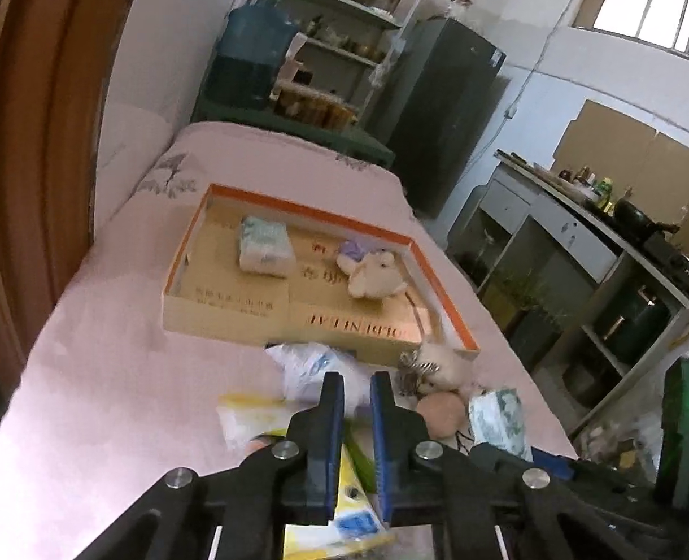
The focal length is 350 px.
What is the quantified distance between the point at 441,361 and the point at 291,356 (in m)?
0.116

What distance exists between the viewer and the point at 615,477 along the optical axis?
0.148 meters

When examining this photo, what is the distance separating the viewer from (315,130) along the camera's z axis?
121.9cm

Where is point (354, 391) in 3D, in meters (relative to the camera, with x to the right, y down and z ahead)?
(0.006, 0.063, 0.190)

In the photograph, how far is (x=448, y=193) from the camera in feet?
8.806

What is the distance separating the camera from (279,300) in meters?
0.322

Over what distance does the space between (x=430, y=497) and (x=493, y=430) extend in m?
0.134

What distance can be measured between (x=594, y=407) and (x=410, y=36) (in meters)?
2.598

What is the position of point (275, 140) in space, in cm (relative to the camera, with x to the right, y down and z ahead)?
(-16.3, -32.6, 75.6)

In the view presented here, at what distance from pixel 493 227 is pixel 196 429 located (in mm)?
1783

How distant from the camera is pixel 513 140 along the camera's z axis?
211.3 centimetres

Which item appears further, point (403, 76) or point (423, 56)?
point (403, 76)

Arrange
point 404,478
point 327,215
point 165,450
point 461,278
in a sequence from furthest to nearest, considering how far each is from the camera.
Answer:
point 461,278 → point 327,215 → point 165,450 → point 404,478

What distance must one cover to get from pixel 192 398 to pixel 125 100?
0.307 m

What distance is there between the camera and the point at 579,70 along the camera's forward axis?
1.580 metres

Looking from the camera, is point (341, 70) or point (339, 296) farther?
point (341, 70)

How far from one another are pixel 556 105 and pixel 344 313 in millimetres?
2326

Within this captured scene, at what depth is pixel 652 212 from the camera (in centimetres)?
119.4

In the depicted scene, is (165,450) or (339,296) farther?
(339,296)

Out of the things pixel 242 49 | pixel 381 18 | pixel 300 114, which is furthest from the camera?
pixel 381 18

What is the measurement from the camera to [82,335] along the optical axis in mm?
202

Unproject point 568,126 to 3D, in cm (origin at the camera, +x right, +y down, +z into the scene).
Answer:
(137.6, -97.1, 167.7)

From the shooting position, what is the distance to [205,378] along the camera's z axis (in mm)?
224
